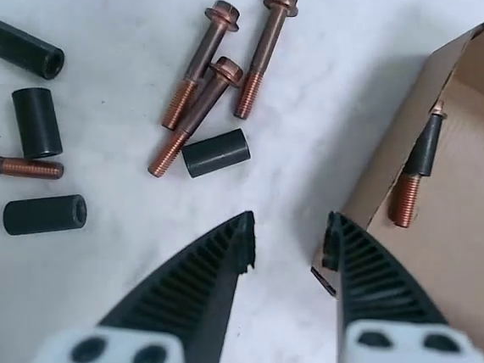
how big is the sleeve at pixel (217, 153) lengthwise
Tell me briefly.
The estimated length of the sleeve at pixel (217, 153) is 3.5 cm.
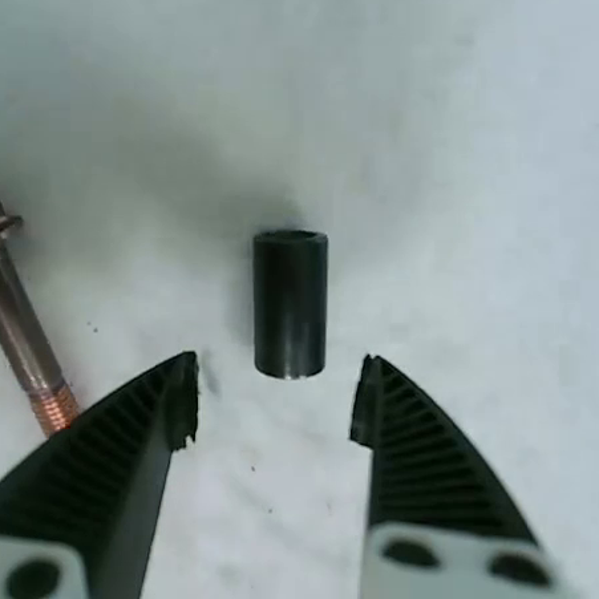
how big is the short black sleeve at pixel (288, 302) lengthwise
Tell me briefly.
The estimated length of the short black sleeve at pixel (288, 302) is 3.5 cm.
